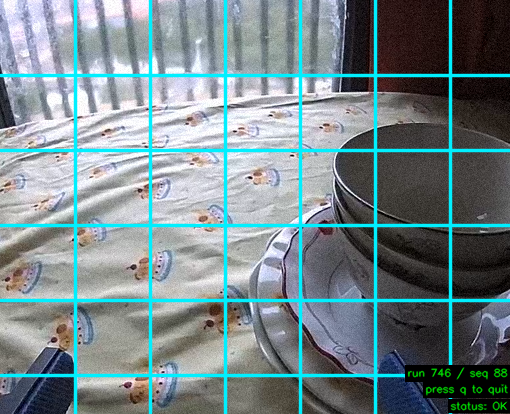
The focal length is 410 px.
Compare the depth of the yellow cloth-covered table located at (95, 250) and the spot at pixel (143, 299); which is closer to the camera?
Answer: The spot at pixel (143, 299) is nearer the lens.
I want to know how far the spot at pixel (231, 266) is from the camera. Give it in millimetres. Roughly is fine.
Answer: About 329 mm.
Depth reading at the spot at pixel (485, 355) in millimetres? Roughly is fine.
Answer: About 208 mm from the camera.
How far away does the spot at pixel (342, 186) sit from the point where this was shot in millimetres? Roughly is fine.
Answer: 201 mm or so.
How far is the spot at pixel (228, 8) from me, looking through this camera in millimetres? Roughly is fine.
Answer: 729 mm.
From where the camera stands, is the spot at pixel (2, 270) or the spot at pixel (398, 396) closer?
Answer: The spot at pixel (398, 396) is closer.
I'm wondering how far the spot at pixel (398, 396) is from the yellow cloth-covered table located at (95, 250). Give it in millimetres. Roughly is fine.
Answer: Looks like 308 mm.
